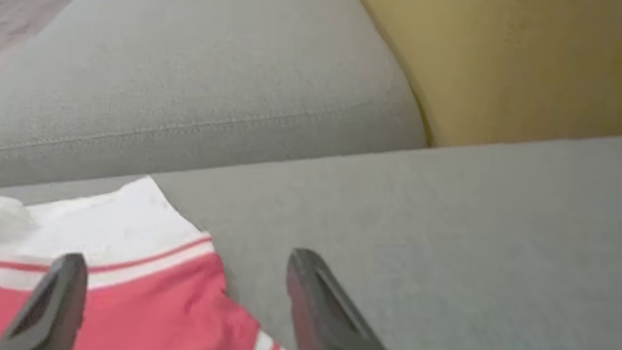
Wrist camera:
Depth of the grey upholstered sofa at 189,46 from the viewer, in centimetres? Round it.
~58 centimetres
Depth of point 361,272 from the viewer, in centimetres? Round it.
~24 centimetres
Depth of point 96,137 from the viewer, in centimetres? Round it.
~49 centimetres
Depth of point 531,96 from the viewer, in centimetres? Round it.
~46 centimetres
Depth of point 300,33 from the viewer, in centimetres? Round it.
~60 centimetres
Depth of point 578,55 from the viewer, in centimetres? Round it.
~43 centimetres
